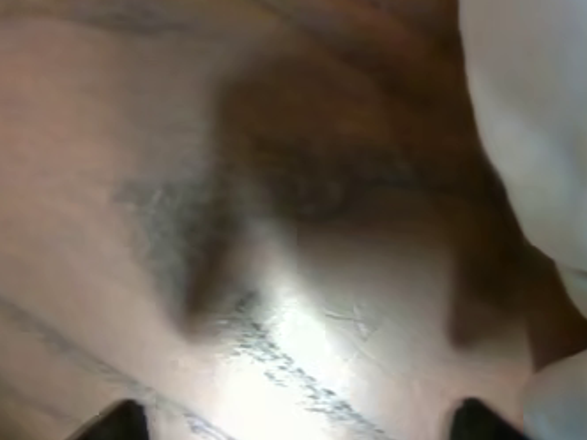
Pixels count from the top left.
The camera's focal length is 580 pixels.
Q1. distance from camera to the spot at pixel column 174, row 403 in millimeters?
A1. Approximately 119 millimetres

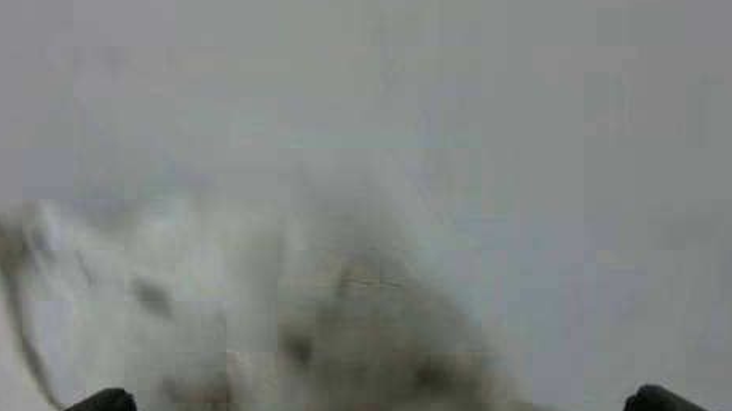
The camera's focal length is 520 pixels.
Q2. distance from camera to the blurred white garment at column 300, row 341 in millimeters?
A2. Approximately 191 millimetres

